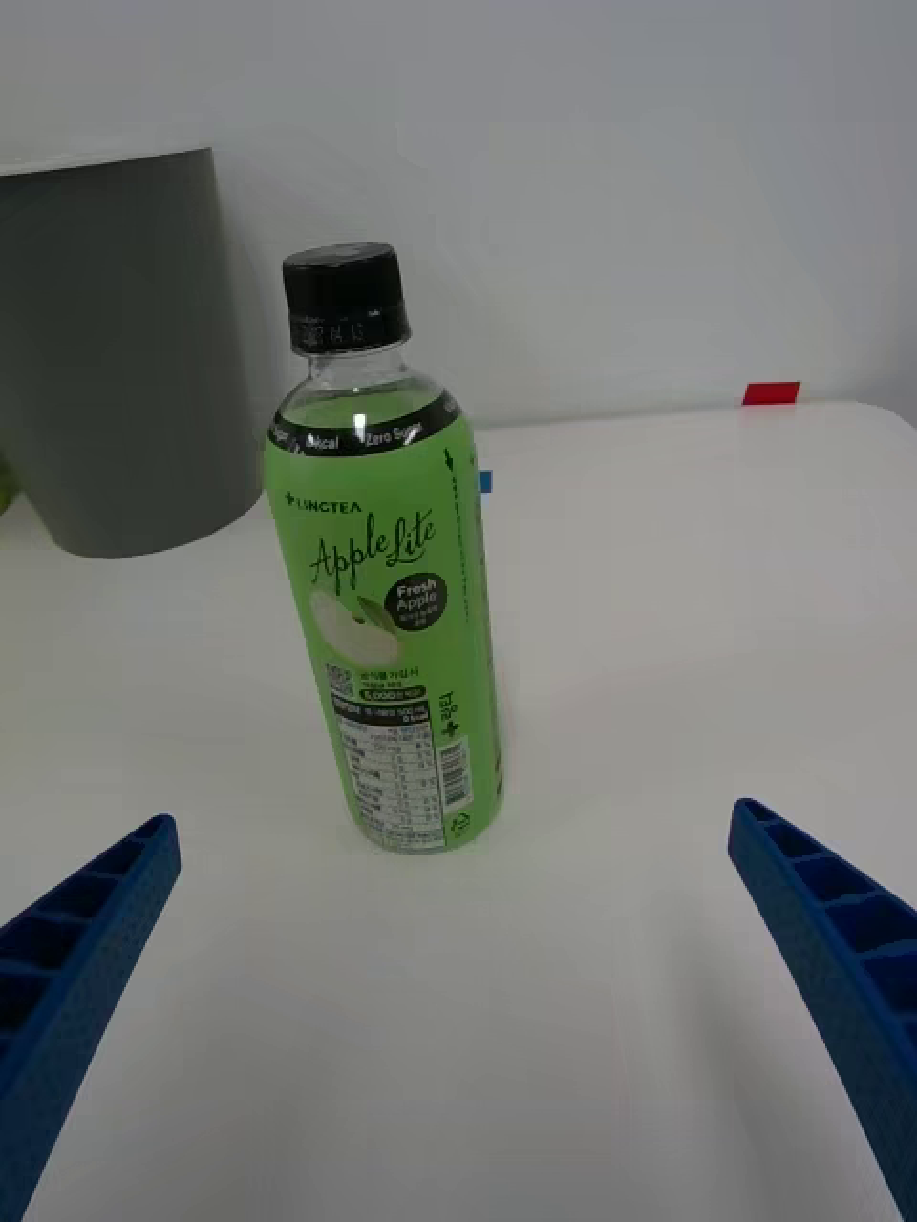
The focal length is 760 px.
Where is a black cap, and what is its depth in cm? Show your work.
Location: (352, 294)
Endpoints: (288, 304), (402, 290)
Apparent size = √((402 - 288)² + (304 - 290)²) = 115 px
Physical size ≈ 2.9 cm
Depth = focal length · physical size / apparent size = 760 · 2.9 / 115 = 19.2 cm
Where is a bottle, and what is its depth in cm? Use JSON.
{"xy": [373, 493], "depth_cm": 19.3}
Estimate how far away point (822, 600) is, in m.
0.39
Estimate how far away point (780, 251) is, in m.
0.55
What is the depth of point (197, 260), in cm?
43.4
